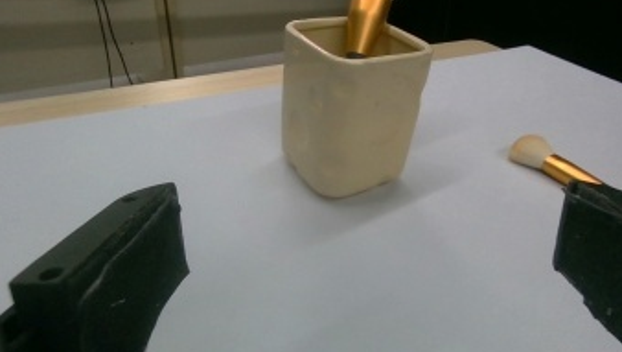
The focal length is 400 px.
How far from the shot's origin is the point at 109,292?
0.07m

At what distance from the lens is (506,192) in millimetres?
317

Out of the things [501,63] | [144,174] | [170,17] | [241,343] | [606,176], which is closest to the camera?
[241,343]

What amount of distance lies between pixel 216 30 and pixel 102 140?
127.6 centimetres

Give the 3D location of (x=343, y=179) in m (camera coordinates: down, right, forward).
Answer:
(0.003, 0.023, 0.279)

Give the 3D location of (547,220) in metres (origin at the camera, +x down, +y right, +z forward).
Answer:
(0.034, 0.180, 0.294)

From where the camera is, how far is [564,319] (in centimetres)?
22.4

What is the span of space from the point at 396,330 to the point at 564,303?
0.11 m

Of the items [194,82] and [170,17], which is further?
[170,17]

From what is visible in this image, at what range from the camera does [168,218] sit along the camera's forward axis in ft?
0.27

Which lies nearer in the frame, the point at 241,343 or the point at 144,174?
the point at 241,343

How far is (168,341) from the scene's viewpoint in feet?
0.66

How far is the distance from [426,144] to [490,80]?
21.2 cm

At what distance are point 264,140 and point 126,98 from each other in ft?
0.63

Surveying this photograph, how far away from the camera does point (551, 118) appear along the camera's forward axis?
1.414ft

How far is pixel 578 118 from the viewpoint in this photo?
0.44 metres

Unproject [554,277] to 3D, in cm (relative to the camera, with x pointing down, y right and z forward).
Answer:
(6.5, 15.7, 24.9)

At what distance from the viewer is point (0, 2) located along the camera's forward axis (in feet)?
3.65

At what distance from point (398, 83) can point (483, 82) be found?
0.31 metres

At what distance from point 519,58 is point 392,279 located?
19.78 inches

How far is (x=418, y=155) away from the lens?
35.3 centimetres

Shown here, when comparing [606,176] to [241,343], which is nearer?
[241,343]

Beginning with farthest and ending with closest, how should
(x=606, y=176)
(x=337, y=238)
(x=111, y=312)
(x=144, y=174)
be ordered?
(x=606, y=176)
(x=144, y=174)
(x=337, y=238)
(x=111, y=312)
